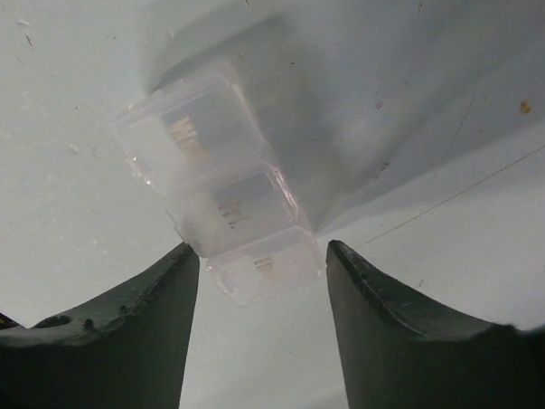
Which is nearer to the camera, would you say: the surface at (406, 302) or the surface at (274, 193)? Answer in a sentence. The surface at (406, 302) is in front.
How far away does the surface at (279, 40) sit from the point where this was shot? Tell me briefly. Around 120 millimeters.
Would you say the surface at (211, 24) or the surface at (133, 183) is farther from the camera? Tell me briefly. The surface at (133, 183), by depth.
